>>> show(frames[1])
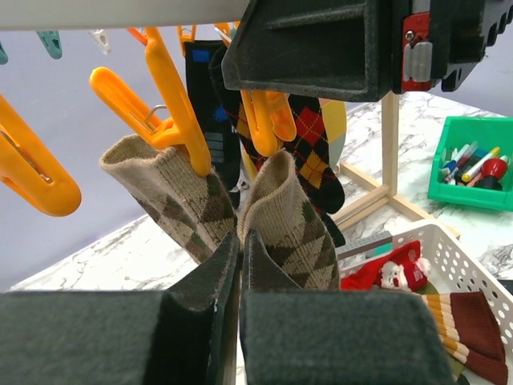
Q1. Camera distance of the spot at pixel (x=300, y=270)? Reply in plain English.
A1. Its depth is about 0.178 m.

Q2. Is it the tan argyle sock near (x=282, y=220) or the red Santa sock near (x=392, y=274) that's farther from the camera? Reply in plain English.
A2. The red Santa sock is the more distant one.

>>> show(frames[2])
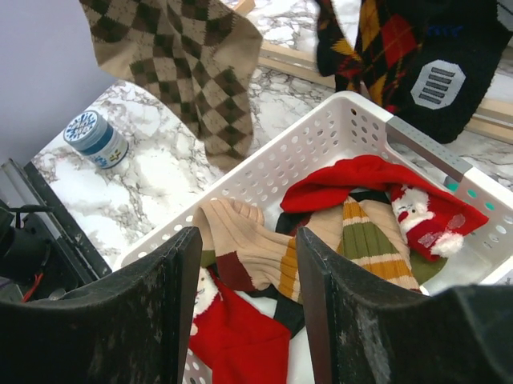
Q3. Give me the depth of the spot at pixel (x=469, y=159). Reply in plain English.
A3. It's roughly 0.326 m from the lens.

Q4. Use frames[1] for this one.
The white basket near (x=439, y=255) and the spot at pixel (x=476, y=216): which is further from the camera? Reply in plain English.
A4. The spot at pixel (x=476, y=216) is further.

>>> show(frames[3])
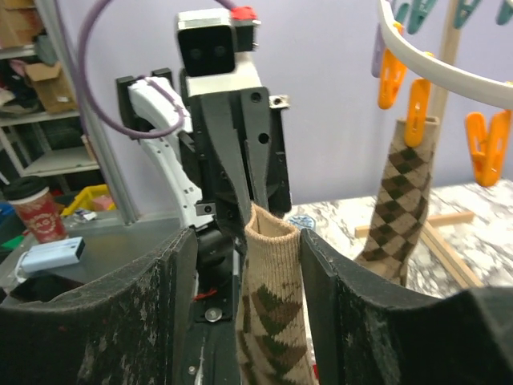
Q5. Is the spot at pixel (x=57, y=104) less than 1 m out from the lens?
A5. Nope

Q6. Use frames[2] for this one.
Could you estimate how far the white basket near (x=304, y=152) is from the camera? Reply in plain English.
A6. The depth is 0.344 m.

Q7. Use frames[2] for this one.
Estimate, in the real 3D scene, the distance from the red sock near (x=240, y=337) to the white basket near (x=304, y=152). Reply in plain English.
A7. It comes to 0.199 m.

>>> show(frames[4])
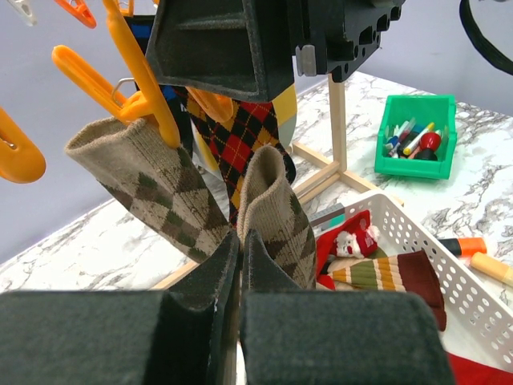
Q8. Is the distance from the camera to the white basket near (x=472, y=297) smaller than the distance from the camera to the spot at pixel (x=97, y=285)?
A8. Yep

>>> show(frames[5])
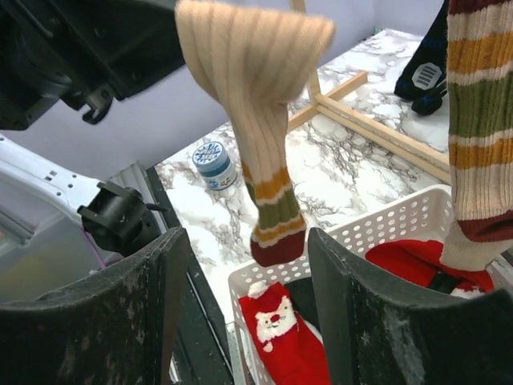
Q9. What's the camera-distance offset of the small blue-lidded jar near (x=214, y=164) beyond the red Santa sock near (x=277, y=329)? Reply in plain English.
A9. About 0.198 m further away.

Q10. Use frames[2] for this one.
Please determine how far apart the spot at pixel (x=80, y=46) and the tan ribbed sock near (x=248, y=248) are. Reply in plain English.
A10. About 0.571 m, straight-line.

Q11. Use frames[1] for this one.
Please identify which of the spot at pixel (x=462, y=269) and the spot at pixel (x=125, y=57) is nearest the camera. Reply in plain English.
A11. Pretty sure it's the spot at pixel (x=462, y=269).

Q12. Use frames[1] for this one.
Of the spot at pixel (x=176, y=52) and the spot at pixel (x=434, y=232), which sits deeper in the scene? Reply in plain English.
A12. The spot at pixel (x=176, y=52) is further away.

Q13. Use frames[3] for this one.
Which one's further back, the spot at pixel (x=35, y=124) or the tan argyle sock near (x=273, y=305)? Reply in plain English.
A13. That's the spot at pixel (x=35, y=124).

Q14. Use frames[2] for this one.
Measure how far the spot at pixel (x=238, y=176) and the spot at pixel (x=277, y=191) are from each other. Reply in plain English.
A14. Around 0.064 m.

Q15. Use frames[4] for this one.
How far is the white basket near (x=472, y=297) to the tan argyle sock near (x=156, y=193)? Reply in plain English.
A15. About 0.367 m apart.

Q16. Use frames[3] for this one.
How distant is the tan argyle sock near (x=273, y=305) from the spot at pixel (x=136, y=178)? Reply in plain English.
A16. They're about 0.772 m apart.

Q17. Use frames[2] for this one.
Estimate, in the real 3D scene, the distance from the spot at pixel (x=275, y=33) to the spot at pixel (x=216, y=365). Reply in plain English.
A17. Roughly 0.516 m in a straight line.

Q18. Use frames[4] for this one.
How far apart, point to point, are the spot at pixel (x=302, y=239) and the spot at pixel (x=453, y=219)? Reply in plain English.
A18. Roughly 0.410 m in a straight line.

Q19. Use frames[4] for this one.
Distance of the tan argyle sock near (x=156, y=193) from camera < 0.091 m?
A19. Nope

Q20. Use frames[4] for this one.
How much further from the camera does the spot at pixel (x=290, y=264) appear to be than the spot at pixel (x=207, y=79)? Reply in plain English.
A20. 0.063 m more distance.

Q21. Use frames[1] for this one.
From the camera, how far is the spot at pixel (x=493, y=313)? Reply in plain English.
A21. Around 0.352 m.

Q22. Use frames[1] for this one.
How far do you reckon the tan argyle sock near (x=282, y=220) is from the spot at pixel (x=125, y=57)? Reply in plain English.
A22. About 0.563 m, straight-line.

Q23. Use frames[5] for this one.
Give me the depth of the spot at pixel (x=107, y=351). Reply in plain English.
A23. 0.070 m.

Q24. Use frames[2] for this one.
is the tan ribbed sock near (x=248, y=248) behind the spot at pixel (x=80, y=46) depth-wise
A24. Nope

